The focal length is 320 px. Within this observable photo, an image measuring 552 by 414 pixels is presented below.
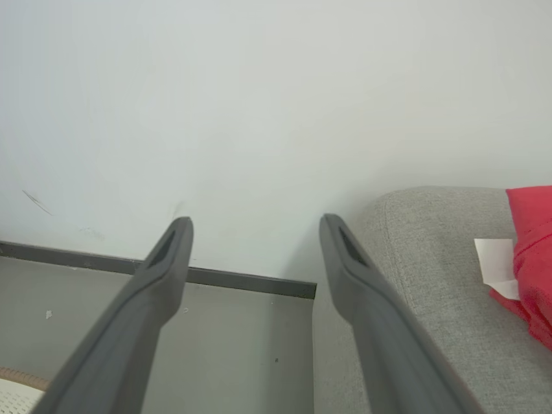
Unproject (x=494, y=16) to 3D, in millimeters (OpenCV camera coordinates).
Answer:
(197, -172, 308)

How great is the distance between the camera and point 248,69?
13.94 inches

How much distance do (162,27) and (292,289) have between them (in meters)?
0.46

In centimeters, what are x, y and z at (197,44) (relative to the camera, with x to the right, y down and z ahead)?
(-8.4, -17.5, 33.9)

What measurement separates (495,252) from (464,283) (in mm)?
32

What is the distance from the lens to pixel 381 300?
8.2 cm

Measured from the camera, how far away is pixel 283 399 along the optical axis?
0.48m

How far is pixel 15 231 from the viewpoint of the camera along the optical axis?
1.863 feet

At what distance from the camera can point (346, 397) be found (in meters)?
0.27

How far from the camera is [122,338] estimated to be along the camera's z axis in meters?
0.06

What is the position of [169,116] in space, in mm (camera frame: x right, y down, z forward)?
(-134, -114, 396)

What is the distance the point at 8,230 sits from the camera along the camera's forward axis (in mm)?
569

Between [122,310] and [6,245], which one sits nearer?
[122,310]

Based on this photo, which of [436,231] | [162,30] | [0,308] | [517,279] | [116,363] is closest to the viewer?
[116,363]

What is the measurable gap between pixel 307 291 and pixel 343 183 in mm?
249

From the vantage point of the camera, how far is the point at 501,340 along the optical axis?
0.697 ft

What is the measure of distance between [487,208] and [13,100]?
1.866 feet

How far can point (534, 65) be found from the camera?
0.33m

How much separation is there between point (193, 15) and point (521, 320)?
0.38 meters

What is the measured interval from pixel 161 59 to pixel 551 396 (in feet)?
1.39

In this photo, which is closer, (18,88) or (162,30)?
(162,30)

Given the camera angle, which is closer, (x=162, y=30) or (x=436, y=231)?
(x=436, y=231)

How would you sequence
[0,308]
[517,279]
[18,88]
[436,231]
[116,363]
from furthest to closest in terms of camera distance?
[0,308] > [18,88] > [436,231] > [517,279] > [116,363]
